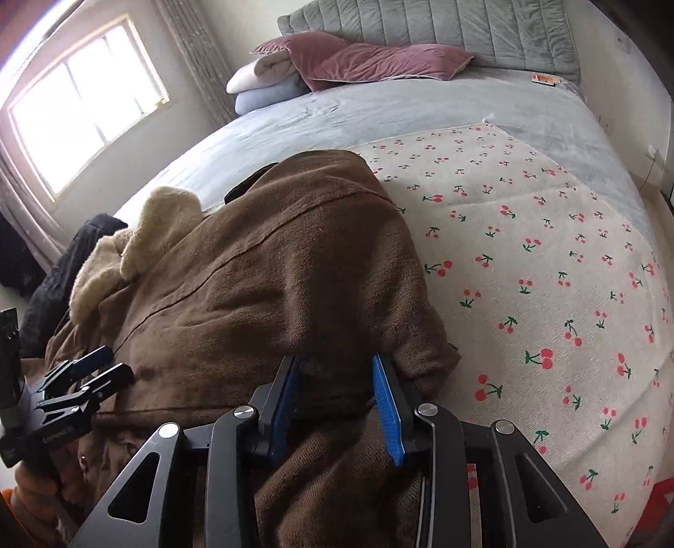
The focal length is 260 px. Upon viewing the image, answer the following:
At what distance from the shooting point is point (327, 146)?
1.170 feet

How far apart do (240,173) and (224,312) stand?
0.36m

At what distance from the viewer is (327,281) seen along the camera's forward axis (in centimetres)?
13.3

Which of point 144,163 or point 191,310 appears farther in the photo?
point 144,163

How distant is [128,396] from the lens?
0.435 ft

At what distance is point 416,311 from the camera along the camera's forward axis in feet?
0.38

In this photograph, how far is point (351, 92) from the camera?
27.54 inches

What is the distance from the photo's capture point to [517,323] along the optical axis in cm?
12.3

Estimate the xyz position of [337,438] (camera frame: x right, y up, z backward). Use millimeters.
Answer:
(-1, -63, -101)

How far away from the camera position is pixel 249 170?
403mm

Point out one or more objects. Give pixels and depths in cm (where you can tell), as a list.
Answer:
- grey blanket [379,105]: 47.7 cm
- white cherry-print sheet [548,253]: 14.1 cm
- window [84,97]

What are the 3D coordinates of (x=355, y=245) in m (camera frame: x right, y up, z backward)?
(0.010, 0.027, -0.142)

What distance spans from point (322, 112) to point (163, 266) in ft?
1.93

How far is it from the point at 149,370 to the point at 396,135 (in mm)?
402

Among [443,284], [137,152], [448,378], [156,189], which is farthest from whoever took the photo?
[137,152]

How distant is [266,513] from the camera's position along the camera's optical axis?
80 millimetres

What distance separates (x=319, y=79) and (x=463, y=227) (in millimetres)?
1227

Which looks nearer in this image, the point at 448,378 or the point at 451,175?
the point at 448,378
